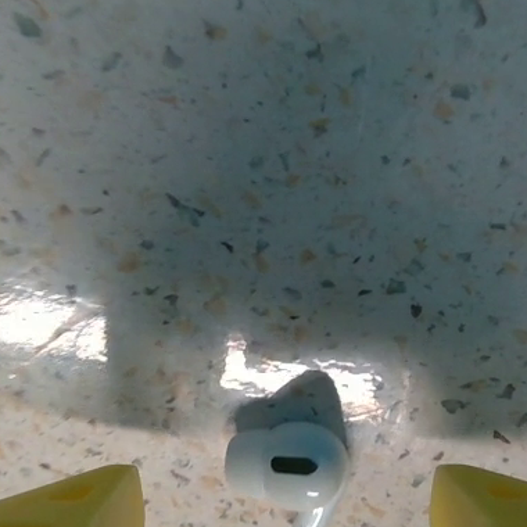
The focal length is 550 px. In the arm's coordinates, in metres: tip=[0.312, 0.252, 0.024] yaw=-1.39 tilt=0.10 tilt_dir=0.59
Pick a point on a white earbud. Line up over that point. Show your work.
White earbud: pixel (293, 465)
Where the gripper would land: (286, 480)
Error right in the image ≈ 0.002 m
Error up in the image ≈ 0.003 m
Image right, in the arm's axes = (cos(yaw), sin(yaw)) = (cos(-1.39), sin(-1.39)) = (0.180, -0.984)
Image up, in the arm's axes = (-sin(yaw), cos(yaw)) = (0.984, 0.180)
Move = error right × image right + error up × image up = 0.002 × (0.180, -0.984) + 0.003 × (0.984, 0.180) = (0.003, -0.001) m
New position = tip + move = (0.312, 0.252) + (0.003, -0.001) = (0.315, 0.251) m
Distance to move = √(0.003² + (-0.001)²) = 0.003 m
Lined up already (within 0.02 m)? 0.003 < 0.02, so yes
